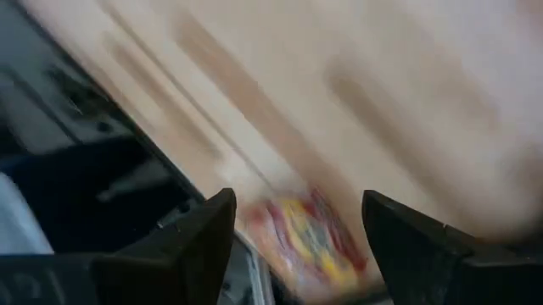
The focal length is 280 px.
Input: Robot self-check: advance 10 centimetres in gripper direction; still short of the orange packet near <310, 241>?
Output: yep
Input: Please say whether the orange packet near <310, 241> lies to the right of the robot's hand.
Output: yep
Input: How much should the hand move up or down, in its own frame, to line up with the orange packet near <310, 241>? Measure in centimetres.
Output: down by 13.9 centimetres
